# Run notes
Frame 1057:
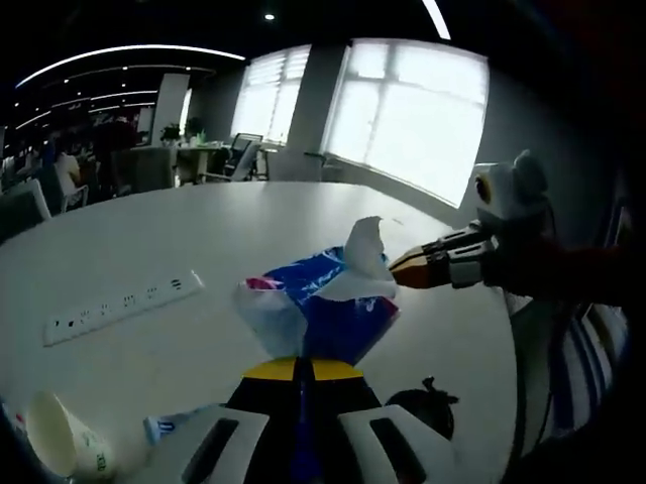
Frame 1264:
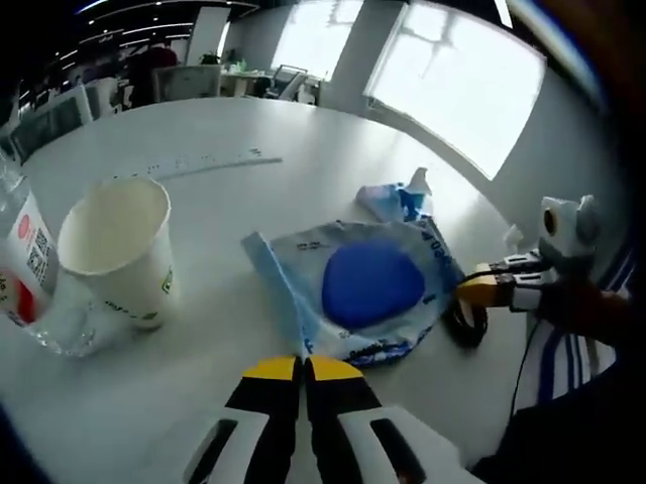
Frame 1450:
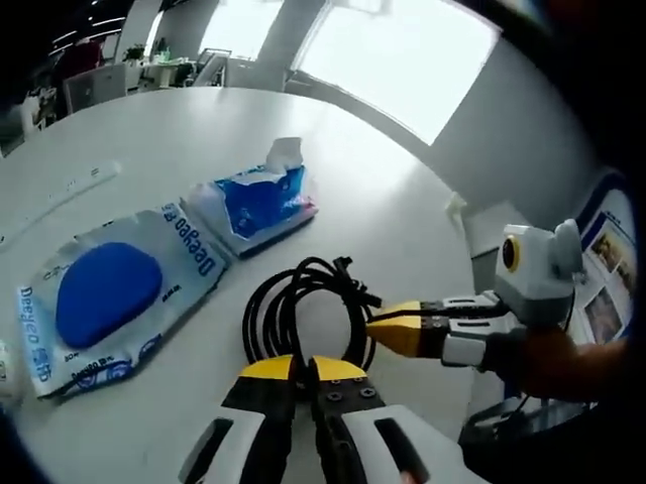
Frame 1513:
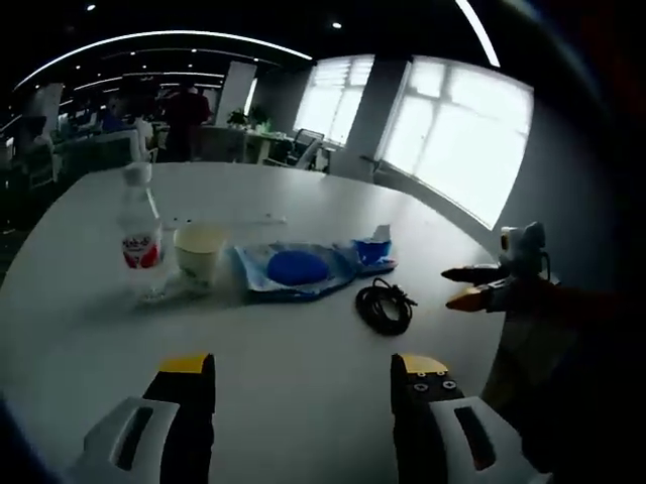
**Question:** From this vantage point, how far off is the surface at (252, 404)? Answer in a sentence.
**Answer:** Its depth is about 18.0cm.

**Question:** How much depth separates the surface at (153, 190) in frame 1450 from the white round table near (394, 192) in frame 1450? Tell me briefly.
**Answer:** Approximately 22.4cm.

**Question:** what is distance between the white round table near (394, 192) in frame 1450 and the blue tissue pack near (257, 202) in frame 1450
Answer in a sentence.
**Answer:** I get 32.4cm.

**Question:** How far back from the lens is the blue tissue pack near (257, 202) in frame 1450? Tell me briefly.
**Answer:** Somewhere near 21.0cm.

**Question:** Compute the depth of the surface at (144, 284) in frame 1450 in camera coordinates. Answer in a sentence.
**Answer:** I'd estimate 13.5cm.

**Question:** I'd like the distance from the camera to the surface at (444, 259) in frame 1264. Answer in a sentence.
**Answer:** It's 18.9cm away.

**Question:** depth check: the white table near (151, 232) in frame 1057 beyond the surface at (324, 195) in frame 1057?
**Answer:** No.

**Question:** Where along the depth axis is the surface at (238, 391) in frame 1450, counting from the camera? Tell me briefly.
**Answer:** Maybe 6.5cm.

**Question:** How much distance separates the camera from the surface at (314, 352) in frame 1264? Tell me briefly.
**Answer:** Close to 12.8cm.

